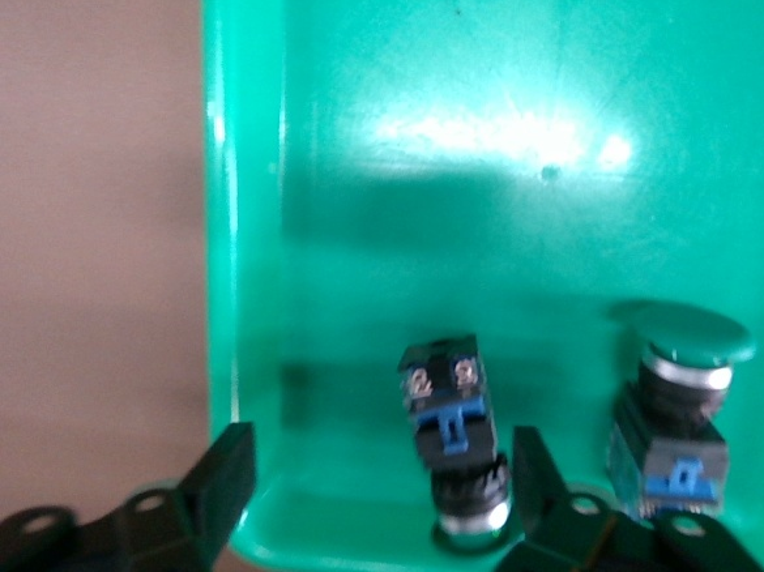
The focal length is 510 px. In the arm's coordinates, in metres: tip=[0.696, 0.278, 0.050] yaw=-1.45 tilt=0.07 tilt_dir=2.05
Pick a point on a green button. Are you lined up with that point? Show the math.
Green button: pixel (688, 336)
Spot straight below the gripper: (402, 386)
Error right in the picture ≈ 0.103 m
Error up in the picture ≈ 0.031 m
Picture right, in the arm's axes = (cos(yaw), sin(yaw)) = (cos(-1.45), sin(-1.45)) = (0.121, -0.993)
Picture up, in the arm's axes = (-sin(yaw), cos(yaw)) = (0.993, 0.121)
Move = error right × picture right + error up × picture up = 0.103 × (0.121, -0.993) + 0.031 × (0.993, 0.121) = (0.043, -0.099) m
Goal = tip + move = (0.696, 0.278) + (0.043, -0.099) = (0.739, 0.179) m
Length of the move = √(0.043² + (-0.099)²) = 0.108 m
Lined up (within 0.02 m)? 0.108 ≥ 0.02, so no
